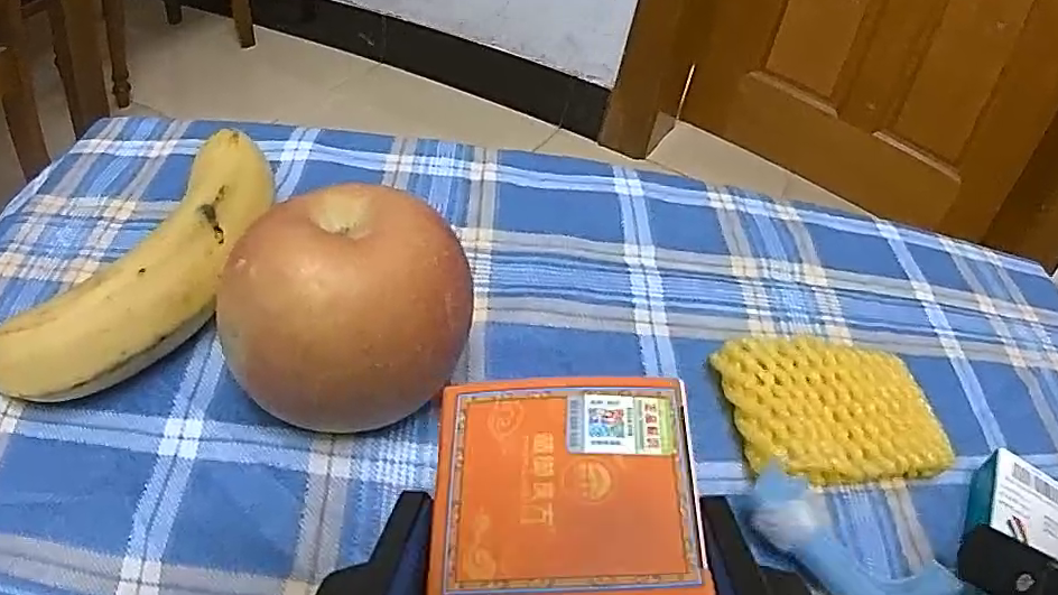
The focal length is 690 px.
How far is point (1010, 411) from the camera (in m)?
0.267
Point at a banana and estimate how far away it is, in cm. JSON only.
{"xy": [122, 318], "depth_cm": 16.9}
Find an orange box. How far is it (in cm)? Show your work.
Pixel: (565, 516)
Edge pixels: (433, 533), (698, 525)
Apparent span = sqrt((698 - 433)**2 + (533 - 525)**2) = 265 px
Actual span ~ 4.2 cm
Distance from the camera = focal length * actual span / apparent span = 690 * 4.2 / 265 = 10.9 cm
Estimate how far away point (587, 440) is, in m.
0.114
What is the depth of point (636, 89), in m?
1.328
